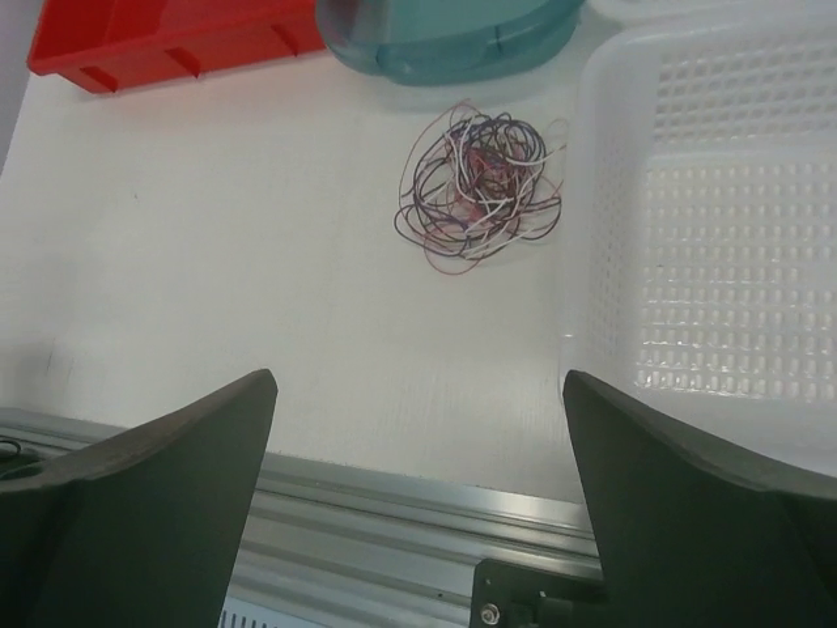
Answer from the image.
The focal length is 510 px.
In the gripper's forward direction, the gap from the tips to the teal bin at pixel (416, 42) measures three hundred fifty-four millimetres.
The white basket at pixel (699, 223) lies ahead of the gripper tips, along the gripper axis, by two hundred nineteen millimetres.
Laterally, the white basket at pixel (699, 223) lies away from the gripper tips by two hundred fourteen millimetres right.
